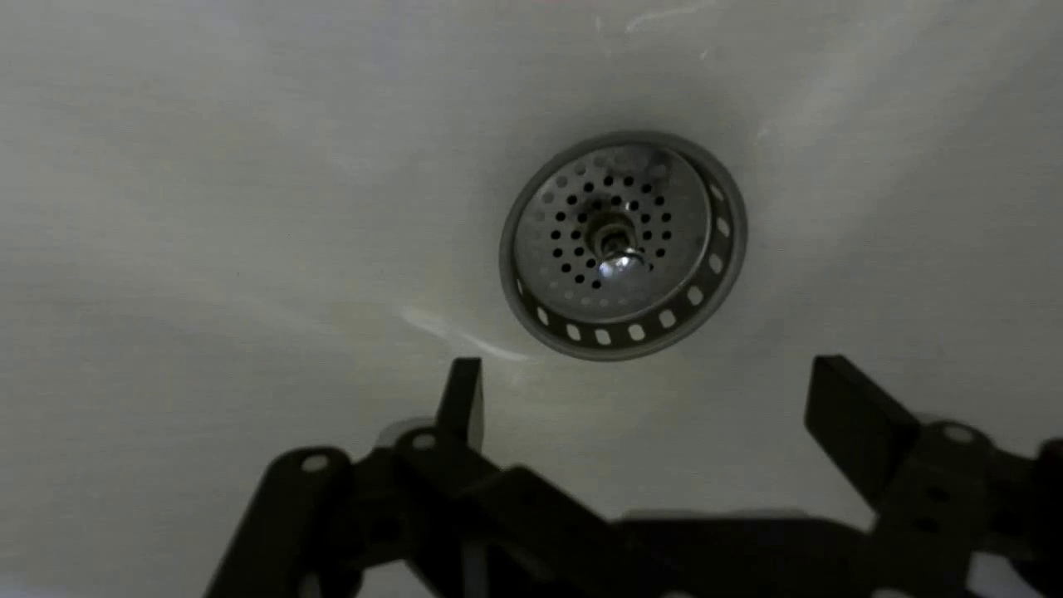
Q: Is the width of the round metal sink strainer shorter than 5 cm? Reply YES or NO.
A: NO.
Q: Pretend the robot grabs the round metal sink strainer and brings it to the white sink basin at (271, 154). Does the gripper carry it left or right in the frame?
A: left
